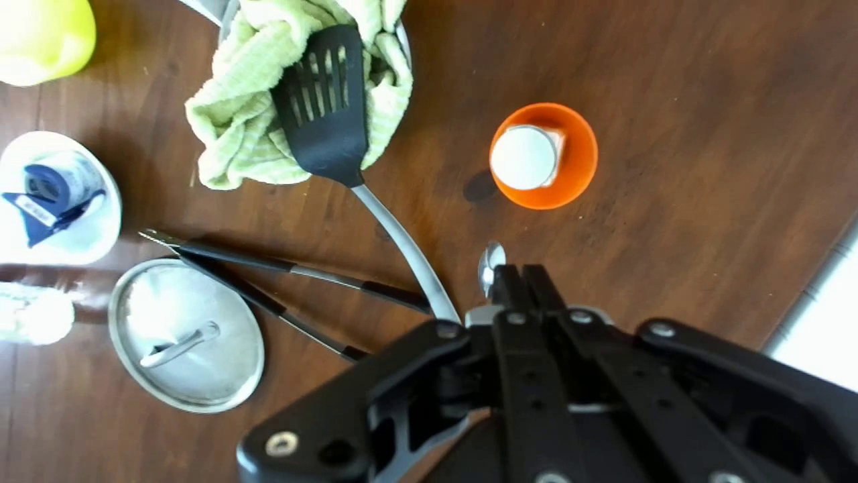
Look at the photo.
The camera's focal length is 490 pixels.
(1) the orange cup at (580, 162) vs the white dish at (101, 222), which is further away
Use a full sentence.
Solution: Comparing the white dish at (101, 222) and the orange cup at (580, 162), the more distant object is the white dish.
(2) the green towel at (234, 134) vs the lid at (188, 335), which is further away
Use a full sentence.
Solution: Comparing the lid at (188, 335) and the green towel at (234, 134), the more distant object is the lid.
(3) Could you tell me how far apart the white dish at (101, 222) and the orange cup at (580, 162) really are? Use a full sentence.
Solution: As the crow flies, the white dish at (101, 222) to the orange cup at (580, 162) is 48 cm.
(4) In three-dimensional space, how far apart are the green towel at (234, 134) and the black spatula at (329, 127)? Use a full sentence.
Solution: Measured in 3D, the distance from the green towel at (234, 134) to the black spatula at (329, 127) is 7 cm.
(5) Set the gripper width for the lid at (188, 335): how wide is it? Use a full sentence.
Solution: The width of the lid at (188, 335) is 19 cm.
